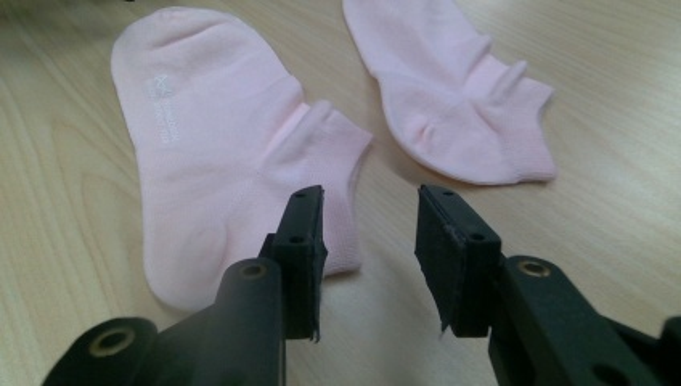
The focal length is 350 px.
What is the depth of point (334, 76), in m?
0.187
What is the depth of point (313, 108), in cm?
16.6
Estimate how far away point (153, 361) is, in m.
0.052
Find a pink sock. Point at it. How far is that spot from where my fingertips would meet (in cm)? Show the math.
Where the fingertips would meet: pixel (367, 213), depth ≈ 11.2 cm
Pink sock: pixel (236, 145), depth ≈ 15.3 cm
Forward = object depth − fingertip depth = 15.3 − 11.2 = 4.1 cm
Right of the fingertips ≈ -5.4 cm
Down from the fingertips ≈ -2.7 cm
Distance = √(forward² + right² + down²) = √(4.1² + (-5.4)² + (-2.7)²) = 7.3 cm
